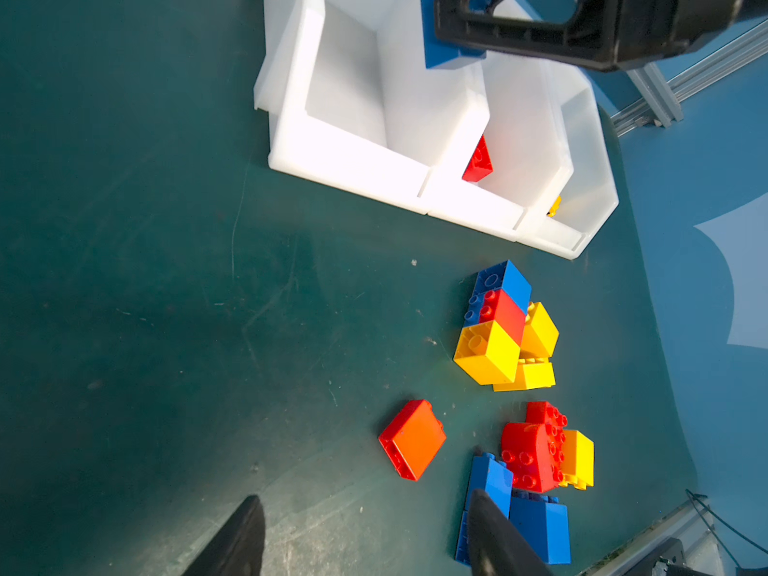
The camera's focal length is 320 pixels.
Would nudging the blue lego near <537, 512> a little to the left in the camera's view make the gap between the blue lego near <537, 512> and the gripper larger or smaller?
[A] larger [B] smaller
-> [B] smaller
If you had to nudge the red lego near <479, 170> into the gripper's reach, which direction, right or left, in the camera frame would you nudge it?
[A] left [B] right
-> [A] left
